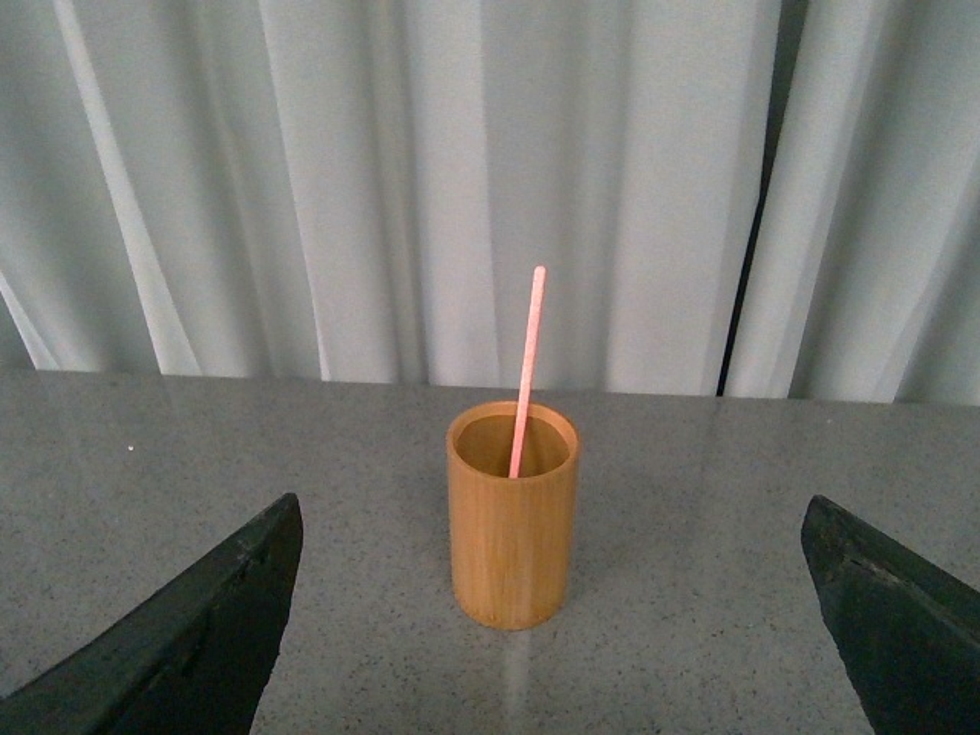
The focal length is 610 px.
### Need the holder's length.
Approximately 149 millimeters.

### Hey, how wide's the holder?
Around 75 millimeters, I'd say.

### how far is it the chopstick located at (529, 369) to the holder located at (513, 513)
Best guess: 96 millimeters.

### Find the depth of the chopstick.
396 millimeters.

### camera to the holder distance pls
347 millimeters.

